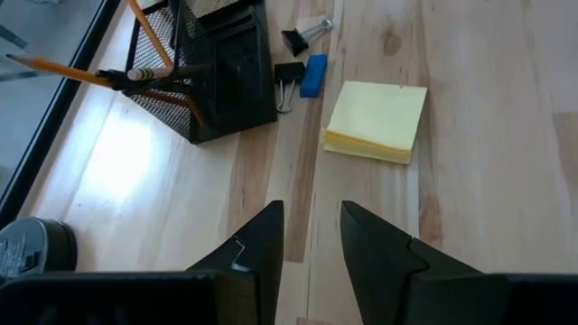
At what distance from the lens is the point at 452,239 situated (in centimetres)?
21.3

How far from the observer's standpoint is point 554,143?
0.215m

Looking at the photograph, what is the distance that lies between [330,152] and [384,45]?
0.421 ft

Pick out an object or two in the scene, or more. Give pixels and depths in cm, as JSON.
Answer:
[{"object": "blue block", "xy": [312, 75], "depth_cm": 30.6}]

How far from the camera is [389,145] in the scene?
0.240 m

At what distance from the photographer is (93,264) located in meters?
0.315

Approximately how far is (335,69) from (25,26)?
3805mm

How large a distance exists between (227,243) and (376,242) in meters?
0.037

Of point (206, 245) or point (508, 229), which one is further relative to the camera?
point (206, 245)

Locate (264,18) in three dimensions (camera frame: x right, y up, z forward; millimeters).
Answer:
(-35, 189, 375)

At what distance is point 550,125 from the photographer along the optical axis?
22.0 centimetres

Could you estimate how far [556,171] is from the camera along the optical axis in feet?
0.681

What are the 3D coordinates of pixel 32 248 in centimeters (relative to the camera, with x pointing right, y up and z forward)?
(-28.0, -9.1, 31.3)

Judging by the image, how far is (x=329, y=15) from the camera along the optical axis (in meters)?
0.341

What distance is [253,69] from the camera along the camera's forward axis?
329 mm

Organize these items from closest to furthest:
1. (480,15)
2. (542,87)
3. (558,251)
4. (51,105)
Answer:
(558,251) → (542,87) → (480,15) → (51,105)

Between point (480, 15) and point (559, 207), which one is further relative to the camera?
point (480, 15)

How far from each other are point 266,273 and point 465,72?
0.274 metres
